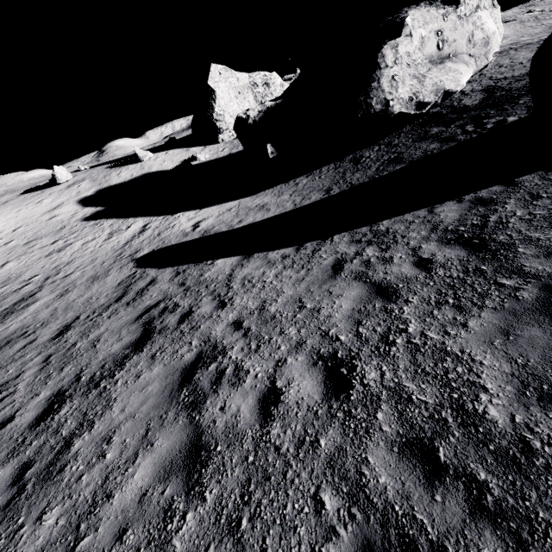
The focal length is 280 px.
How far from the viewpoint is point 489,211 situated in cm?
643

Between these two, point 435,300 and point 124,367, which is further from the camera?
point 124,367

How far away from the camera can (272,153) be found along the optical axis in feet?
58.1

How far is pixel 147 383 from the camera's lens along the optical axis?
17.4ft

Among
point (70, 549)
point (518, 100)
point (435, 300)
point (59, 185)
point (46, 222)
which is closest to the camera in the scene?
point (70, 549)

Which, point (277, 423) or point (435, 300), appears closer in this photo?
point (277, 423)

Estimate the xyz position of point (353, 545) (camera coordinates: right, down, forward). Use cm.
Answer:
(64, 225, 230)

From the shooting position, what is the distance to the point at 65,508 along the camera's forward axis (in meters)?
3.55

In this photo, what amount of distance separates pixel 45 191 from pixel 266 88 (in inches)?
1087

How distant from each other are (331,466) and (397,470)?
2.12 ft

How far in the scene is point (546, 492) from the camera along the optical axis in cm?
216

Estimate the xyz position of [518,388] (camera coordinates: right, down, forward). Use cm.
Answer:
(256, 119, 291)

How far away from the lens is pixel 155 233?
17125mm

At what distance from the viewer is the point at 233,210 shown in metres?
16.8

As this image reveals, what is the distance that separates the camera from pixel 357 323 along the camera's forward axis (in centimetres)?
479

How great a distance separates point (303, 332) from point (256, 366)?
104 centimetres

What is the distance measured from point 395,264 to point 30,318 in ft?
42.9

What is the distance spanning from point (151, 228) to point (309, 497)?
18.4 m

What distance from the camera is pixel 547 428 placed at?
252cm

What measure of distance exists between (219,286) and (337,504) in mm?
6454

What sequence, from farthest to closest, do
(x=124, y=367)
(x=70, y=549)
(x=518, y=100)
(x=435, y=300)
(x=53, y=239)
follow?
(x=53, y=239) → (x=518, y=100) → (x=124, y=367) → (x=435, y=300) → (x=70, y=549)

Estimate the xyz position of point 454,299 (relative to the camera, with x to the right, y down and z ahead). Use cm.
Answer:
(287, 38, 445)

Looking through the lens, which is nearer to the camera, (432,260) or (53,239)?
(432,260)
